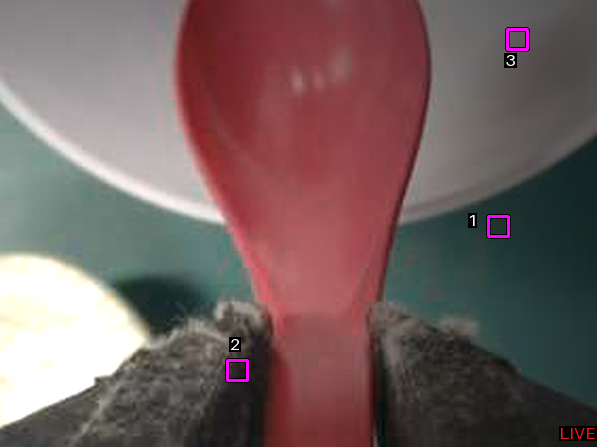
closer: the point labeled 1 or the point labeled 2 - The point labeled 2.
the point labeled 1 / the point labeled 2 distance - 162 mm.
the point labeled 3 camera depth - 258 mm.
